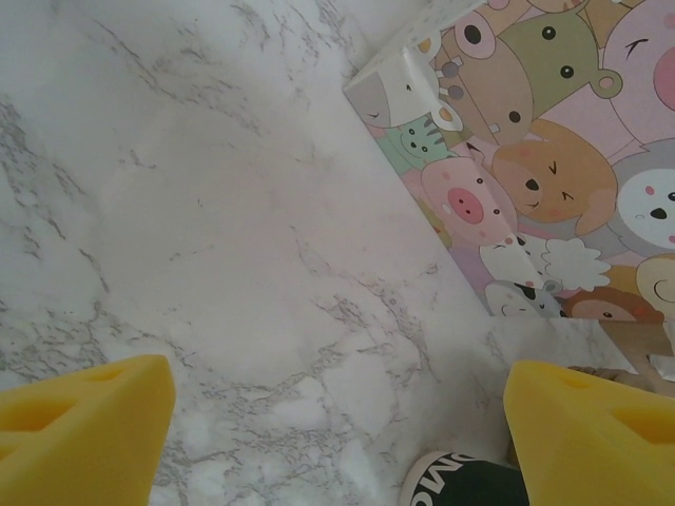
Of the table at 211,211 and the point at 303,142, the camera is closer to the table at 211,211.
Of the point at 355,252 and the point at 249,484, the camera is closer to the point at 249,484.
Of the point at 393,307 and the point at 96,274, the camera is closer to the point at 96,274.
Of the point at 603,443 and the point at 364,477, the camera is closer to the point at 603,443.
